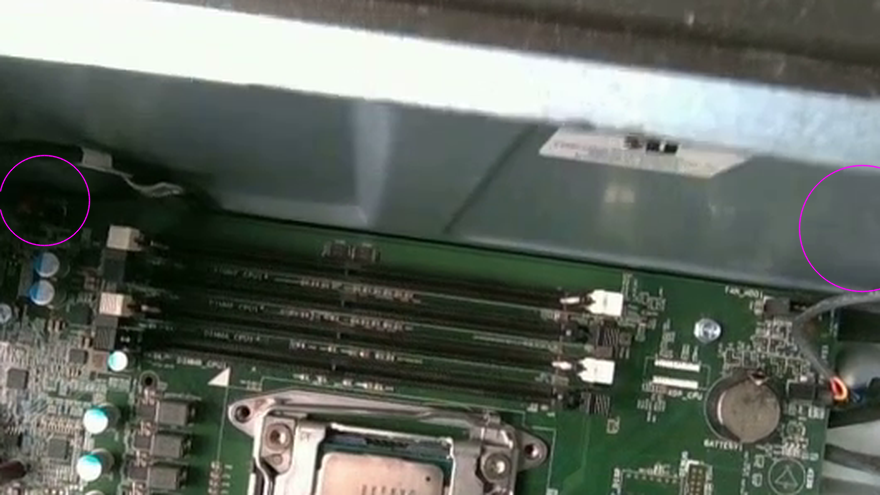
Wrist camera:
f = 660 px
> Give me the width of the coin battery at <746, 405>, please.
My estimate is 2.3 cm.
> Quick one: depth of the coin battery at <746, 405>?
Its depth is about 20.7 cm.
